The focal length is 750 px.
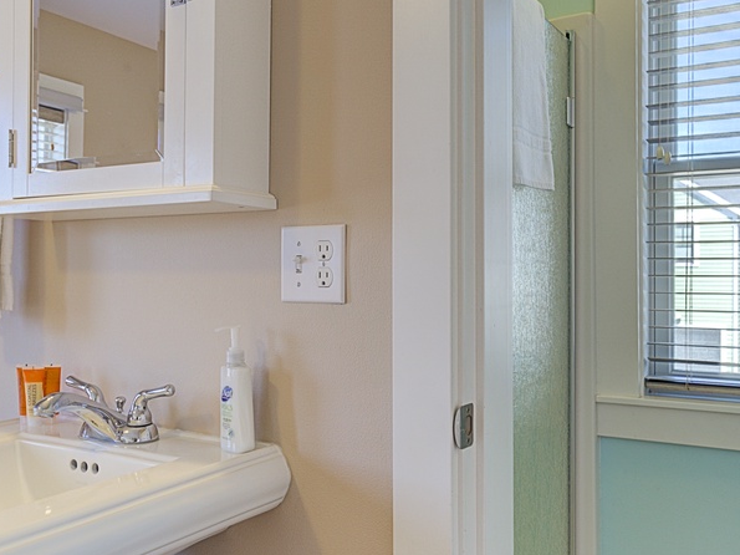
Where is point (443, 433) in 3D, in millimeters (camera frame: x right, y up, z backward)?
(100, -215, -1025)

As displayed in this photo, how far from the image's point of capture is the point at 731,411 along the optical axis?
72.1 inches

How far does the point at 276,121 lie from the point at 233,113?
3.5 inches

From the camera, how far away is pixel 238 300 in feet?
4.03

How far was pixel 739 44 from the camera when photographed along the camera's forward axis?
1879 mm

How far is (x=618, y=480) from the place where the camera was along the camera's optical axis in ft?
6.47

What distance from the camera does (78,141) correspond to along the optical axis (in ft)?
4.12

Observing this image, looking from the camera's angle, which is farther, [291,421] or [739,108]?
[739,108]

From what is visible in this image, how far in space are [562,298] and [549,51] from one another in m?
0.59

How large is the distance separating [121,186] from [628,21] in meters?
1.41

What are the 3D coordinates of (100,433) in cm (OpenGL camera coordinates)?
(-45, -26, -123)

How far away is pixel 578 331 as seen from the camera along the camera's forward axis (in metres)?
1.95

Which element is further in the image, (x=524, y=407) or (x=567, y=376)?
(x=567, y=376)

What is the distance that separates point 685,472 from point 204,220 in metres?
1.37

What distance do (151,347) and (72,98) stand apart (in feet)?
1.45

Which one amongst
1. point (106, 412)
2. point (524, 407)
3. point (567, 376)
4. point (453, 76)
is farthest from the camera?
point (567, 376)

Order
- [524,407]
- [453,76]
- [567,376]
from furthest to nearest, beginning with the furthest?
[567,376] → [524,407] → [453,76]

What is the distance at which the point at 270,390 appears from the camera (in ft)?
3.91

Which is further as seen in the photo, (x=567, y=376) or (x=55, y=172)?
(x=567, y=376)

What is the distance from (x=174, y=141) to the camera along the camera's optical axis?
1127 millimetres

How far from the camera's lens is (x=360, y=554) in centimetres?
110

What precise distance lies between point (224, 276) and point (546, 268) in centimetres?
83

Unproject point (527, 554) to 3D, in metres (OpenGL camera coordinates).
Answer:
(0.34, -0.60, -1.62)
